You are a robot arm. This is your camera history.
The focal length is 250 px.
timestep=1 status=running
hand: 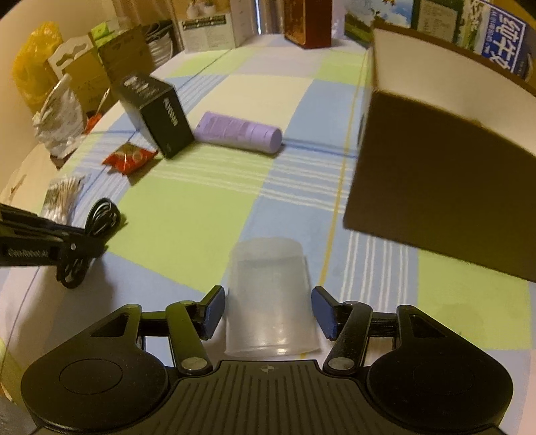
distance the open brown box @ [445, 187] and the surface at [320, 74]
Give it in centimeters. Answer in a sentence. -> The actual distance between the open brown box @ [445, 187] and the surface at [320, 74] is close to 32.9 centimetres.
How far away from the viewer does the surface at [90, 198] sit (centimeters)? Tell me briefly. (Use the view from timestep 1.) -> The depth at the surface at [90, 198] is 24.6 centimetres.
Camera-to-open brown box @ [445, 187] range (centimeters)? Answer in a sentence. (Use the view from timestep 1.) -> By my estimate, the open brown box @ [445, 187] is 12.2 centimetres from the camera.
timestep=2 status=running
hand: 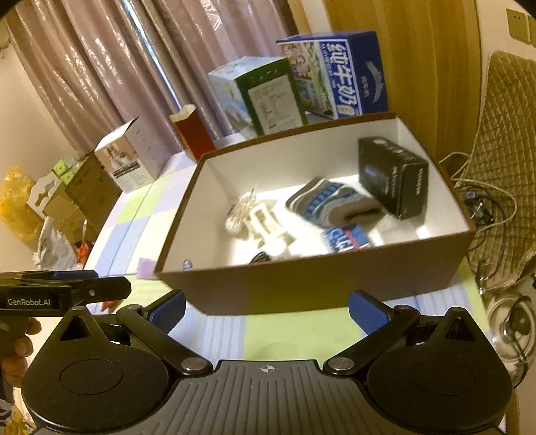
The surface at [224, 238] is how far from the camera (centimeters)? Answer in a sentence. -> In camera coordinates, the surface at [224, 238] has a depth of 43.7 centimetres.
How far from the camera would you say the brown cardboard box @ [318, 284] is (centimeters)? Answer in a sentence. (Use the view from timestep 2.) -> The brown cardboard box @ [318, 284] appears at a camera distance of 24.9 centimetres.
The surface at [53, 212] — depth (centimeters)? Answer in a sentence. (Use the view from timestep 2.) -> The distance between the lens and the surface at [53, 212] is 97.1 centimetres.
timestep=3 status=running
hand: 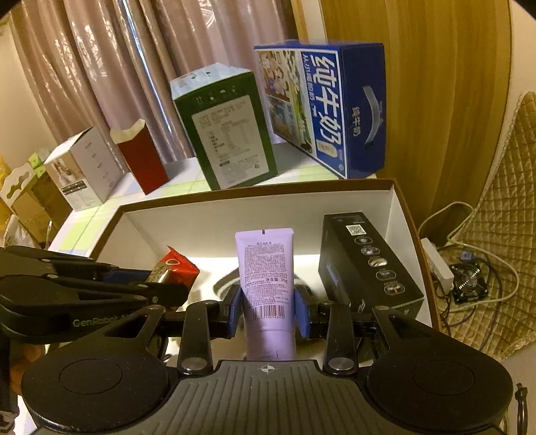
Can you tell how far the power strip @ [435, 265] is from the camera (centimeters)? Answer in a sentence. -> In this image, the depth of the power strip @ [435, 265] is roughly 51.7 centimetres.
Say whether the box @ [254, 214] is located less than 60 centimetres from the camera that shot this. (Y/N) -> Y.
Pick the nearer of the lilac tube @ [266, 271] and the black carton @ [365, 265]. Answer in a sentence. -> Looking at the lilac tube @ [266, 271] and the black carton @ [365, 265], what sits nearer the lens is the lilac tube.
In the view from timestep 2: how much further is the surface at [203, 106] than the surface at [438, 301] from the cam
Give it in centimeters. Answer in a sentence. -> Behind the surface at [438, 301], at a greater camera distance, sits the surface at [203, 106], by 112.9 centimetres.
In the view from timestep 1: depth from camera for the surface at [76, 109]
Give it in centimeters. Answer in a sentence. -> Measured from the camera, the surface at [76, 109] is 74.1 centimetres away.
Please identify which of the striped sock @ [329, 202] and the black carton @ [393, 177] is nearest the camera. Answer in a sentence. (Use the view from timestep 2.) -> Comparing how far the striped sock @ [329, 202] and the black carton @ [393, 177] are from the camera, the nearer is the black carton.
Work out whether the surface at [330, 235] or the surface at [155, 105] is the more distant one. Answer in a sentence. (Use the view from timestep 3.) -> Looking at the surface at [330, 235] and the surface at [155, 105], the one further back is the surface at [155, 105].
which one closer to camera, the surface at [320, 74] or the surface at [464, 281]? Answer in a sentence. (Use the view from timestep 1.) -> Checking the surface at [320, 74] against the surface at [464, 281], the one with less depth is the surface at [464, 281].
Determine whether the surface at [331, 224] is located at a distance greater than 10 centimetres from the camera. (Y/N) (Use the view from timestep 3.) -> Y.
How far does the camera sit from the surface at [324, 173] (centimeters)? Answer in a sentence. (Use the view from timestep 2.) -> By my estimate, the surface at [324, 173] is 43.1 centimetres from the camera.
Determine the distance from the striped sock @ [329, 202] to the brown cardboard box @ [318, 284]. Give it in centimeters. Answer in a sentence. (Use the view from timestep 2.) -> The vector from the striped sock @ [329, 202] to the brown cardboard box @ [318, 284] has a length of 14.7 centimetres.
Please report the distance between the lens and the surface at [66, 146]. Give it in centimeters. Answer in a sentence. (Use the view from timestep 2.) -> The surface at [66, 146] lies at roughly 146.0 centimetres from the camera.
